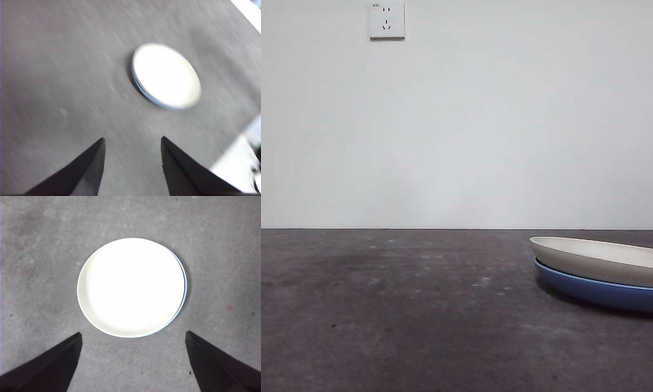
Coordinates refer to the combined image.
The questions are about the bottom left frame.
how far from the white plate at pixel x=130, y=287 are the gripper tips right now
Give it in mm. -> 255
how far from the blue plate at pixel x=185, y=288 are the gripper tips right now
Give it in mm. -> 237
